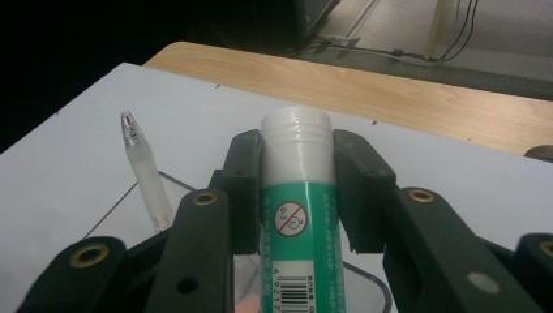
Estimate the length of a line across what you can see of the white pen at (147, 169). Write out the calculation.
Physical size ≈ 1.0 cm
Edges: (135, 174), (156, 166)
Size in the image = sqrt((156 - 135)^2 + (174 - 166)^2) = 22 px
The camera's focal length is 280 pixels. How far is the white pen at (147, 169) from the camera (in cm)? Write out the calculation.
Distance from the camera = focal length * physical size / size in the image = 280 * 1.0 / 22 = 12.7 cm
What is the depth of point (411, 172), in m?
0.24
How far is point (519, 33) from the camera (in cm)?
140.6
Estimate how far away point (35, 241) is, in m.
0.26
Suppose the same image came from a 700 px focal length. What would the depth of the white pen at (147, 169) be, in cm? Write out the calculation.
Distance from the camera = focal length * physical size / size in the image = 700 * 1.0 / 22 = 31.8 cm
